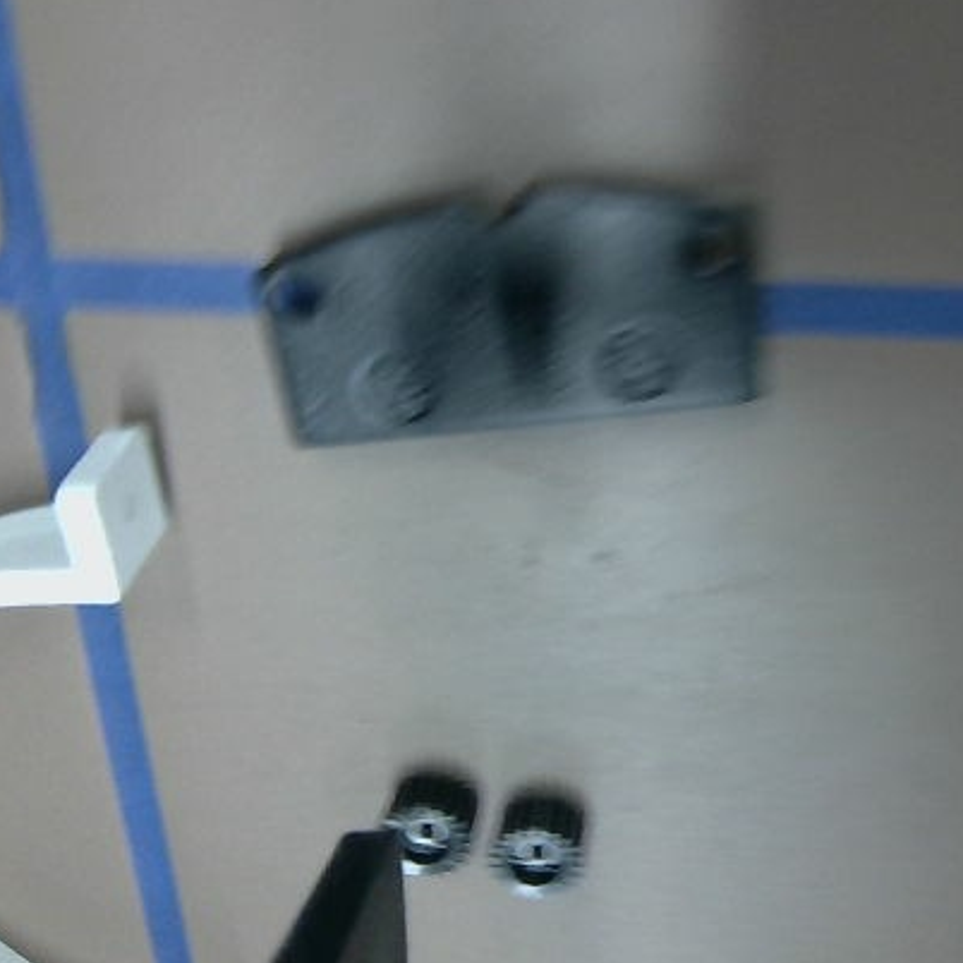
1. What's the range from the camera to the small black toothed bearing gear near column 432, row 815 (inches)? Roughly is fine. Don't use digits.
ten inches
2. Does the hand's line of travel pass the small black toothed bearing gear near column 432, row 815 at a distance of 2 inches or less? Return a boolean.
false
